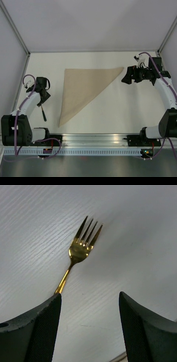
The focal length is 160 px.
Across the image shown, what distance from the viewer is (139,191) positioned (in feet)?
0.56

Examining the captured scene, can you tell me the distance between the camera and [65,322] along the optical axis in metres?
0.22

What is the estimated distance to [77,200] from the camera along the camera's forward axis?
0.17 meters

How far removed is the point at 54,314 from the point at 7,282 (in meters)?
0.12

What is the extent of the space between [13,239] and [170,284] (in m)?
0.20

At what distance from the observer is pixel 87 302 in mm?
207

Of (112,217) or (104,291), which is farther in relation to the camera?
(104,291)

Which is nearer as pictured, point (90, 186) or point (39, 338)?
point (39, 338)

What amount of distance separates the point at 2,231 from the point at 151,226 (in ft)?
0.57

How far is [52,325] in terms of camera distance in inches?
4.54

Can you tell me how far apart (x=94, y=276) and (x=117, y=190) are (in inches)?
3.98

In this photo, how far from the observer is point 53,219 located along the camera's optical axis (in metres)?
0.18

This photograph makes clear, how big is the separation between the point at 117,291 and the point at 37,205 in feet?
0.46

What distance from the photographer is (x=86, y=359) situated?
0.768ft

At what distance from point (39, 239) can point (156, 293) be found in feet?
0.53

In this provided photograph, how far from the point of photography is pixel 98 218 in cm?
17.9

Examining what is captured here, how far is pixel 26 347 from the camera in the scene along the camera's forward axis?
0.07 meters

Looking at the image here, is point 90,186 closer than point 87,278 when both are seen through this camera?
Yes

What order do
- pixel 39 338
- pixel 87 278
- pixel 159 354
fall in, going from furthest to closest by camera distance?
pixel 87 278, pixel 39 338, pixel 159 354

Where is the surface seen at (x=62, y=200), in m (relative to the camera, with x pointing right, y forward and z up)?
(-0.029, 0.174, 0.081)

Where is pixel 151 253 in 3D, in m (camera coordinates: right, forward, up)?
(0.077, 0.188, 0.024)

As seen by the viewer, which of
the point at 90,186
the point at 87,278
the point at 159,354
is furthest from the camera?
the point at 87,278

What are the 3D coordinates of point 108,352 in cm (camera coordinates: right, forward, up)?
(2.9, 23.0, -11.7)
